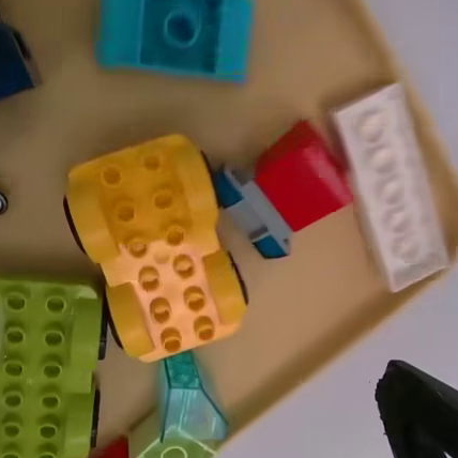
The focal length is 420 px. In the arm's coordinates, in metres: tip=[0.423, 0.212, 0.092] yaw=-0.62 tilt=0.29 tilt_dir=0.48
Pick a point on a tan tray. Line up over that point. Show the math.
Tan tray: at (320, 52)
Where the gripper would land: (148, 274)
Offset right in the image: about 0.079 m
Offset up in the image: about 0.094 m
Image right, in the arm's axes = (cos(yaw), sin(yaw)) = (cos(-0.62), sin(-0.62)) = (0.814, -0.581)
Image up, in the arm's axes = (-sin(yaw), cos(yaw)) = (0.581, 0.814)
Move = offset right * image right + offset up * image up = 0.079 * (0.814, -0.581) + 0.094 * (0.581, 0.814) = (0.119, 0.031) m
New position = tip + move = (0.423, 0.212) + (0.119, 0.031) = (0.542, 0.243) m
Length of the move = sqrt(0.119^2 + 0.031^2) = 0.123 m
Already lined up (within 0.02 m)? 0.123 >= 0.02, so no
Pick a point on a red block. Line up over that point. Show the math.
Red block: at (299, 174)
Where the gripper would land: (148, 274)
Offset right in the image: about 0.063 m
Offset up in the image: about 0.041 m
Image right, in the arm's axes = (cos(yaw), sin(yaw)) = (cos(-0.62), sin(-0.62)) = (0.814, -0.581)
Image up, in the arm's axes = (-sin(yaw), cos(yaw)) = (0.581, 0.814)
Move = offset right * image right + offset up * image up = 0.063 * (0.814, -0.581) + 0.041 * (0.581, 0.814) = (0.075, -0.003) m
New position = tip + move = (0.423, 0.212) + (0.075, -0.003) = (0.498, 0.209) m
Length of the move = sqrt(0.075^2 + (-0.003)^2) = 0.075 m
Already lined up (within 0.02 m)? 0.075 >= 0.02, so no
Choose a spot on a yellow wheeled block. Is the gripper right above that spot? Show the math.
Yellow wheeled block: at (141, 202)
Where the gripper would land: (148, 274)
Offset right in the image: about -0.002 m
Offset up in the image: about 0.030 m
Image right, in the arm's axes = (cos(yaw), sin(yaw)) = (cos(-0.62), sin(-0.62)) = (0.814, -0.581)
Image up, in the arm's axes = (-sin(yaw), cos(yaw)) = (0.581, 0.814)
Move = offset right * image right + offset up * image up = -0.002 * (0.814, -0.581) + 0.030 * (0.581, 0.814) = (0.016, 0.026) m
New position = tip + move = (0.423, 0.212) + (0.016, 0.026) = (0.439, 0.238) m
Length of the move = sqrt(0.016^2 + 0.026^2) = 0.031 m
Lined up (within 0.02 m)? 0.031 >= 0.02, so no
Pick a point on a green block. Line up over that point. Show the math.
Green block: at (30, 336)
Where the gripper would land: (148, 274)
Offset right in the image: about -0.052 m
Offset up in the image: about -0.027 m
Image right, in the arm's axes = (cos(yaw), sin(yaw)) = (cos(-0.62), sin(-0.62)) = (0.814, -0.581)
Image up, in the arm's axes = (-sin(yaw), cos(yaw)) = (0.581, 0.814)
Move = offset right * image right + offset up * image up = -0.052 * (0.814, -0.581) + (-0.027) * (0.581, 0.814) = (-0.058, 0.008) m
New position = tip + move = (0.423, 0.212) + (-0.058, 0.008) = (0.365, 0.220) m
Length of the move = sqrt((-0.058)^2 + 0.008^2) = 0.059 m
Already lined up (within 0.02 m)? 0.059 >= 0.02, so no
